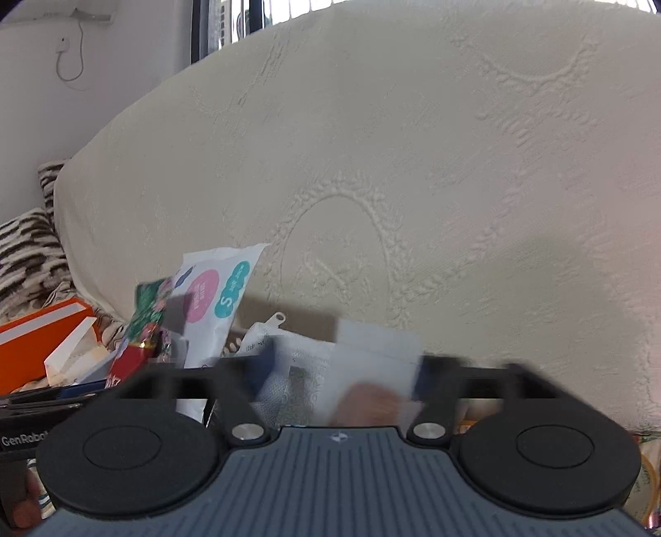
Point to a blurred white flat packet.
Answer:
(374,363)

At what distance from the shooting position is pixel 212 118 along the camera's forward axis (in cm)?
35.2

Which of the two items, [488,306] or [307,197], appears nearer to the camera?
[488,306]

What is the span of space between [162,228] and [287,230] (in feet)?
0.819

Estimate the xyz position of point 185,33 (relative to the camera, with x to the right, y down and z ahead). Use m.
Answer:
(-0.643, -0.995, 0.866)

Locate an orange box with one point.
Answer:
(37, 338)

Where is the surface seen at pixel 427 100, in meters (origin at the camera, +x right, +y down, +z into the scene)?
(0.076, -0.149, 0.229)

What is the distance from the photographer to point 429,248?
244 millimetres

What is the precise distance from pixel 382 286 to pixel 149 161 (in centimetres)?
44.7

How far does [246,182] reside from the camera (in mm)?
333

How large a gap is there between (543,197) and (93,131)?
5.246 feet

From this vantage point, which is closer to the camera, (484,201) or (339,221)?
(484,201)

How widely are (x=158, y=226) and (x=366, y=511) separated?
0.497 meters

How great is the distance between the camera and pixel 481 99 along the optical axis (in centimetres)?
20.6

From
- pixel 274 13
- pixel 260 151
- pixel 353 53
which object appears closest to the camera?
pixel 353 53

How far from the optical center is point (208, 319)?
0.166 metres

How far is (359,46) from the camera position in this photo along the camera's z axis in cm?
25.3

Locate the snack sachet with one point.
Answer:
[142,326]

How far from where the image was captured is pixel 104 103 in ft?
3.062

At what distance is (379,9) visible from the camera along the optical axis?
23.7cm
